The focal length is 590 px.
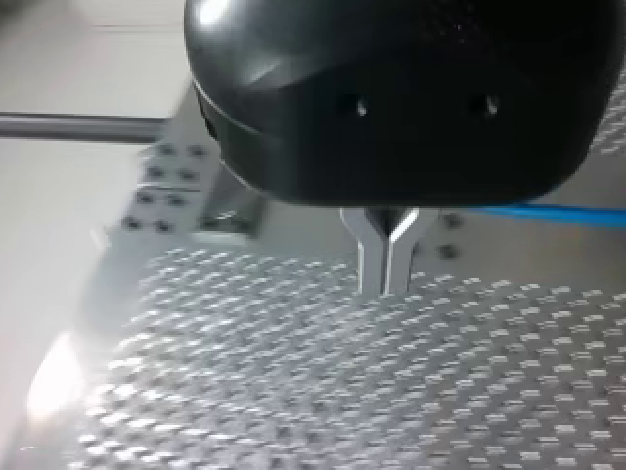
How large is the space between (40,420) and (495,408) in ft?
1.027

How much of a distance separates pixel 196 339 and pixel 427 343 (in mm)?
169

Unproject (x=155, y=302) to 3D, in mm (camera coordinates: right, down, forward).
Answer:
(-123, 53, 469)

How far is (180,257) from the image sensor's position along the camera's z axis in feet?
1.613

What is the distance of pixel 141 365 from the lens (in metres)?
0.436

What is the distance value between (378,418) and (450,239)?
0.150 metres

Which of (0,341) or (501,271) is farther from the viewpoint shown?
(0,341)

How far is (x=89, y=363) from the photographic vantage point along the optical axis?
447 mm

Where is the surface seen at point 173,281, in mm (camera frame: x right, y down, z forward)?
(-111, 37, 478)

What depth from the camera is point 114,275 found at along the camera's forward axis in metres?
0.494

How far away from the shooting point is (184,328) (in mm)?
449

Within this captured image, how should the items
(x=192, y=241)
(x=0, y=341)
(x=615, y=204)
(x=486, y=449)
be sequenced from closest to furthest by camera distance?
(x=486, y=449), (x=615, y=204), (x=192, y=241), (x=0, y=341)

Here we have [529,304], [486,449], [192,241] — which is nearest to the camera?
[486,449]

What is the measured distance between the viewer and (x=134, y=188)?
0.553m

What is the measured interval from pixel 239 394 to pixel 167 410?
5.1 cm

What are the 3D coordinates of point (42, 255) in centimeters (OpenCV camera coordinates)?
(-25.7, 2.0, 57.8)

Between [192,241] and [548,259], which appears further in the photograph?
[192,241]

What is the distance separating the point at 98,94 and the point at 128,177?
750mm

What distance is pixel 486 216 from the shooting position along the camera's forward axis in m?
0.459

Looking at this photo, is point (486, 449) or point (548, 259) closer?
point (486, 449)

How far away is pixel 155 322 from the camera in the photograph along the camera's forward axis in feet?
1.499

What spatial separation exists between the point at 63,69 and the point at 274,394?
1197 millimetres

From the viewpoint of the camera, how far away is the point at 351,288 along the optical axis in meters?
0.441
